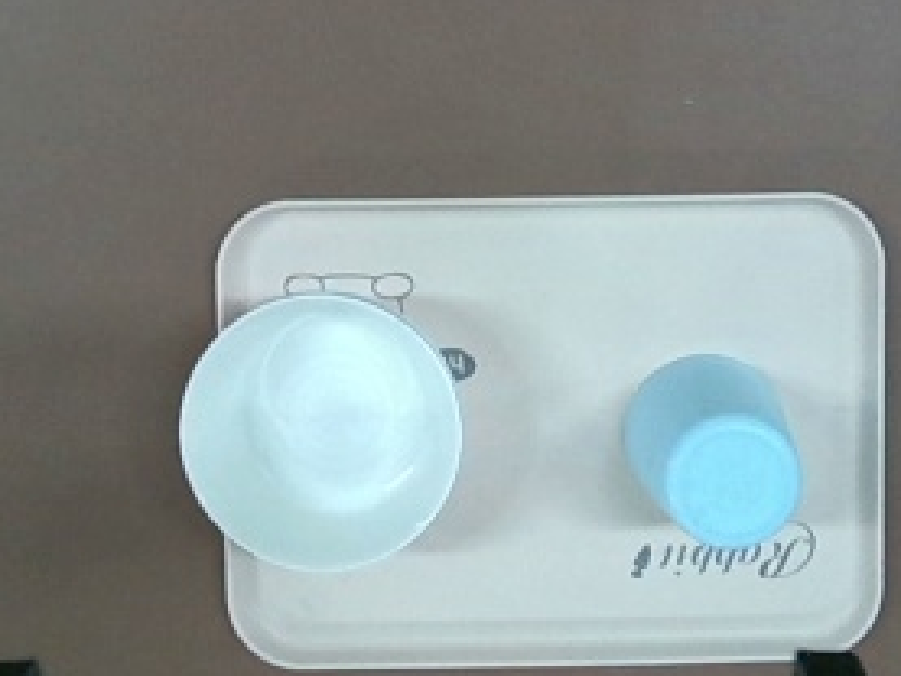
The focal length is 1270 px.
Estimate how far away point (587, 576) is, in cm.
59.4
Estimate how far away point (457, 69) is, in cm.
58.2
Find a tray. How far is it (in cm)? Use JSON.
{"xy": [548, 300], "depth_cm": 58.7}
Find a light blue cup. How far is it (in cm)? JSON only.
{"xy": [707, 433], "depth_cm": 50.6}
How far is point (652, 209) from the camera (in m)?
0.584
